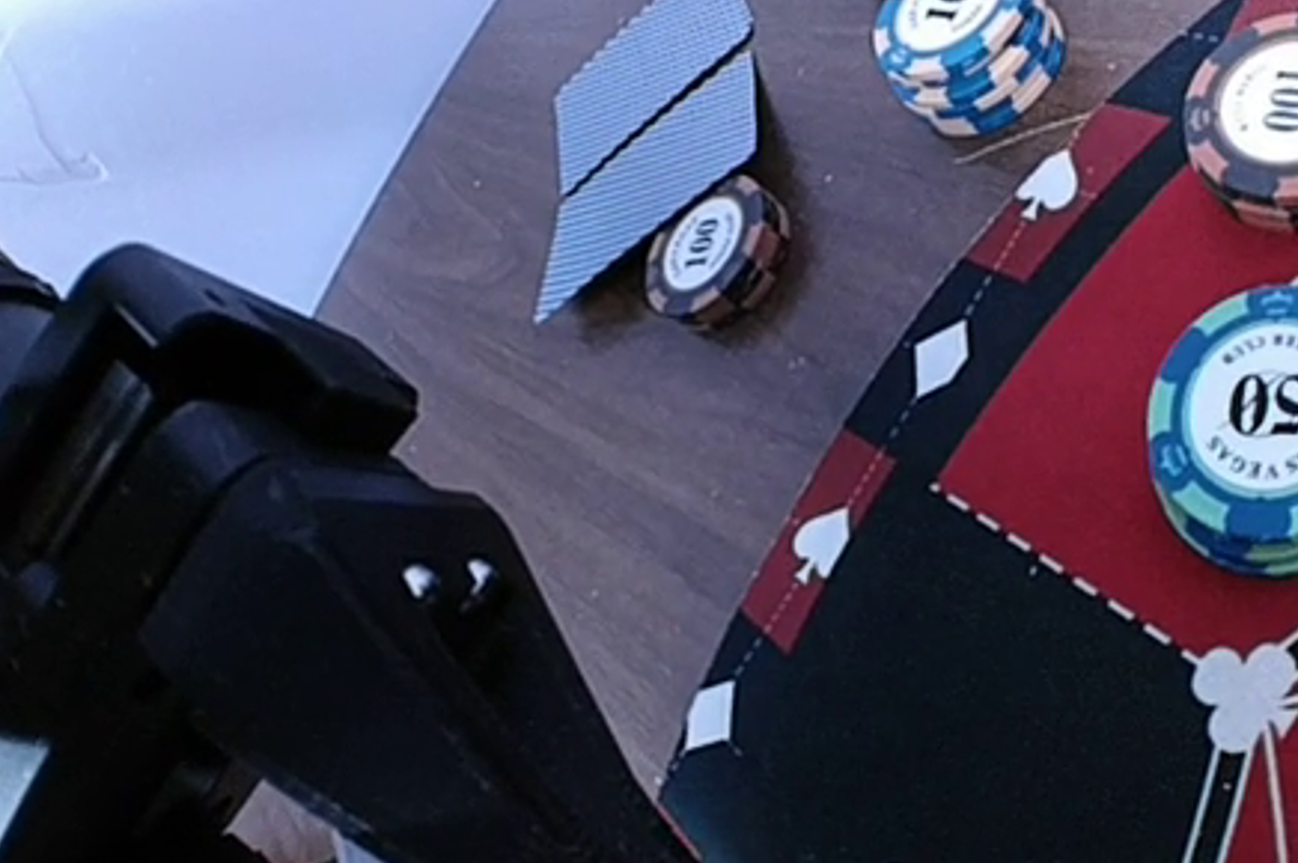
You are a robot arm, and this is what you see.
The true width of the chip at pixel 715,266 is 3.9 centimeters.
The chip at pixel 715,266 lies at roughly 23.8 centimeters from the camera.
